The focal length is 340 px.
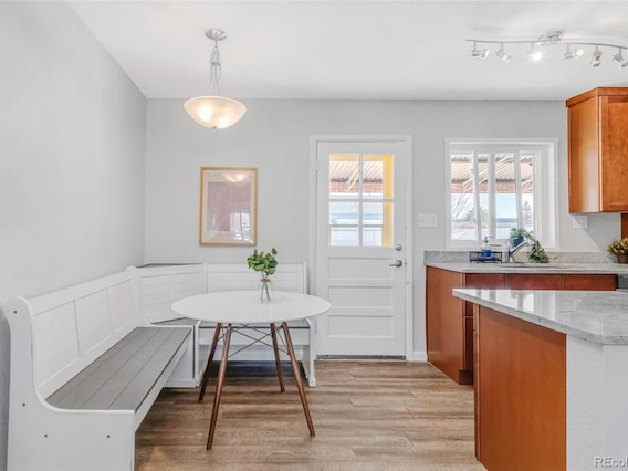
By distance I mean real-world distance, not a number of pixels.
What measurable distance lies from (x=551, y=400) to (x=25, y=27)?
257 cm

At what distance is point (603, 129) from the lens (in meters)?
2.89

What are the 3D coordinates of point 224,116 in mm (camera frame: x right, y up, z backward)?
(-511, 681, -1953)

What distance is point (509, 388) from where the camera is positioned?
53.7 inches

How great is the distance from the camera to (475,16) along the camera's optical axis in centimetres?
198

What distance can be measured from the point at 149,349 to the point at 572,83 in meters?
3.79

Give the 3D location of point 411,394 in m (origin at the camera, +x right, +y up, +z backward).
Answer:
(0.70, -1.14, -2.46)

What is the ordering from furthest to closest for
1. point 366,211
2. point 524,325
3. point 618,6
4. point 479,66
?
point 366,211 → point 479,66 → point 618,6 → point 524,325

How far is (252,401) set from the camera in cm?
231

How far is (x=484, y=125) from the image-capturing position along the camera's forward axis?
10.6 ft

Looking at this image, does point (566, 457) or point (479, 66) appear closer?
point (566, 457)

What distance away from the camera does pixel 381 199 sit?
321cm

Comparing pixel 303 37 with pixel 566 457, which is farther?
pixel 303 37

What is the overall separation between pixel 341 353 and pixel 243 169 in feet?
6.28

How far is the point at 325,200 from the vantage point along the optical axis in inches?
126

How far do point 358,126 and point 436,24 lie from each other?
121cm

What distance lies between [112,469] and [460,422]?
1.86 m

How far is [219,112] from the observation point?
1916mm

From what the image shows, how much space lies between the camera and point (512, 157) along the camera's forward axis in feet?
10.9

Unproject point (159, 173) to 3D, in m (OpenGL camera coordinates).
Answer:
(-1.42, 0.58, -3.14)

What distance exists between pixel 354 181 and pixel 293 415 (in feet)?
6.60

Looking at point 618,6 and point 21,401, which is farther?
point 618,6

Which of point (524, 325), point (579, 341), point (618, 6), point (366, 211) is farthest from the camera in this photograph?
point (366, 211)
